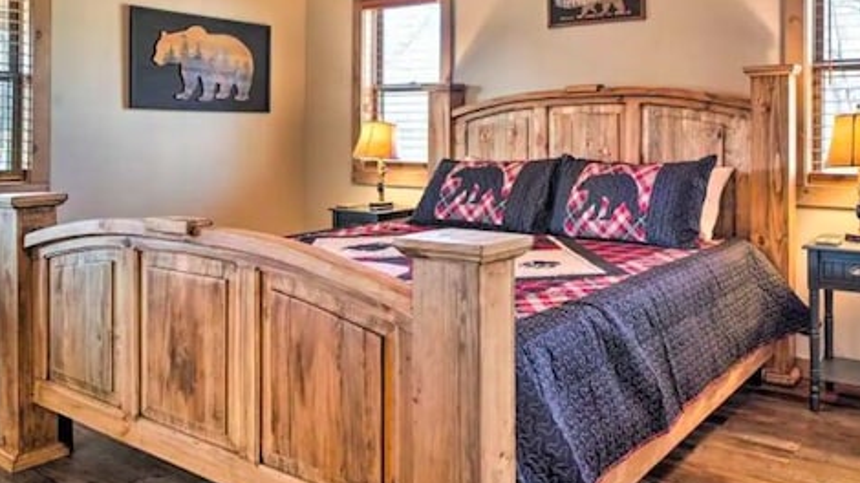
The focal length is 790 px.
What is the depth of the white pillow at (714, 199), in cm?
365.2
